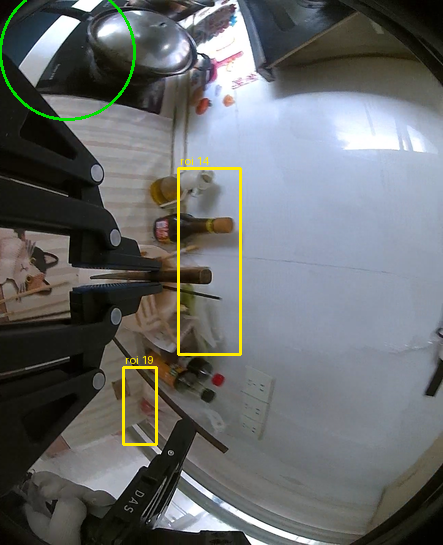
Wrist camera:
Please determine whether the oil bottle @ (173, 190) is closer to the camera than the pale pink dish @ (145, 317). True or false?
False
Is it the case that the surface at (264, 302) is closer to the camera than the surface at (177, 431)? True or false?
False
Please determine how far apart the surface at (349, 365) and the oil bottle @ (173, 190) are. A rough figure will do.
Around 529 millimeters
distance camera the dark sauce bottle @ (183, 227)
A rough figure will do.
Around 460 millimeters
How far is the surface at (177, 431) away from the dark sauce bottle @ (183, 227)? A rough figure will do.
Around 402 millimeters
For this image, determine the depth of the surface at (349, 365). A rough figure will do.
Around 297 millimeters
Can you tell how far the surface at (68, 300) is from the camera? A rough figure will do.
Around 387 millimeters
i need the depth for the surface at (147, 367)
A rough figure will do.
Around 526 millimeters
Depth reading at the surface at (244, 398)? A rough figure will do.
Around 483 millimeters
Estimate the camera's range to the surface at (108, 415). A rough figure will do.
Around 465 millimeters
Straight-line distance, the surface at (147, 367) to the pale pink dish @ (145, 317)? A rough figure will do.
Around 283 millimeters
